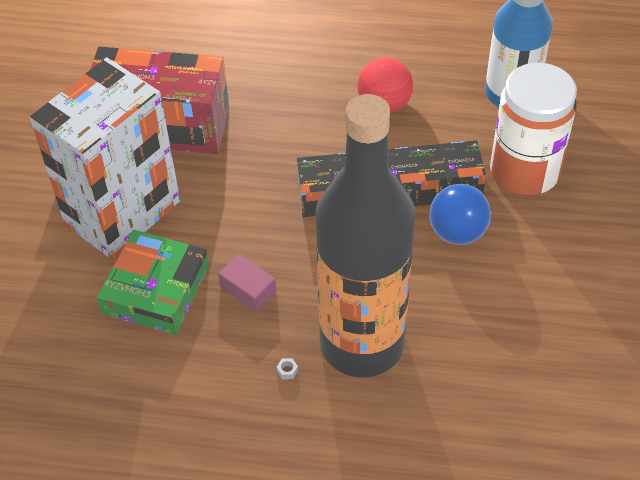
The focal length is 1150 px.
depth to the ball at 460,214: 1.044 meters
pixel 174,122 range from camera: 1.126 meters
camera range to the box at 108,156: 0.988 meters
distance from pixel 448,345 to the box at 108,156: 0.341 meters
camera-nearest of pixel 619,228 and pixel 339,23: pixel 619,228
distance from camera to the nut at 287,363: 1.008 meters
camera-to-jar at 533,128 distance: 1.037 meters
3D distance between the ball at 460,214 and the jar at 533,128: 0.101 meters
